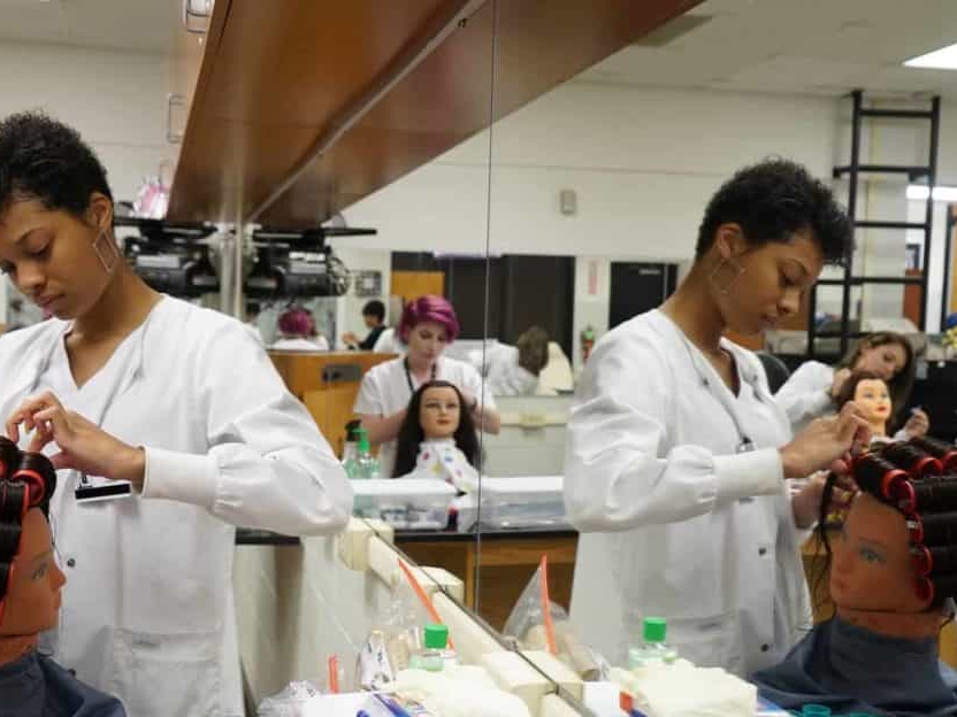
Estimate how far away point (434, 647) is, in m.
1.567
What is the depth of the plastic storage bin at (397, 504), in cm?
322.1
